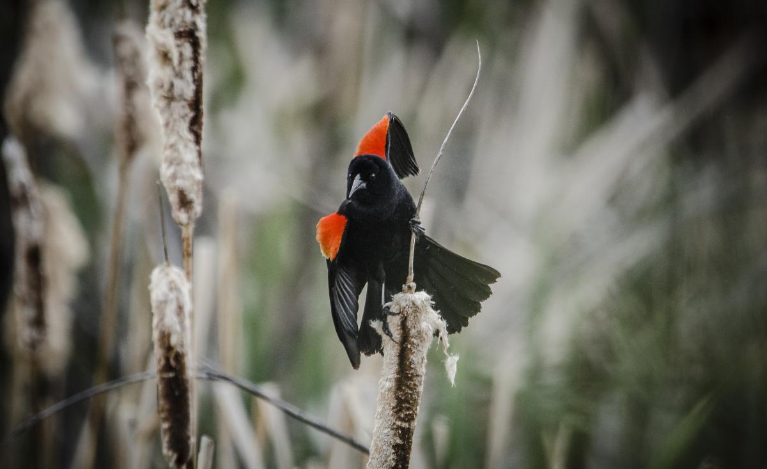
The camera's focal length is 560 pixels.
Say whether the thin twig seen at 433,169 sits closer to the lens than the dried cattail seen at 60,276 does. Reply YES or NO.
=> YES
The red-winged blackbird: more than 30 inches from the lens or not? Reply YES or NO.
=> NO
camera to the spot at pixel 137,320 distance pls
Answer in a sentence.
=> Its depth is about 24.1 inches.
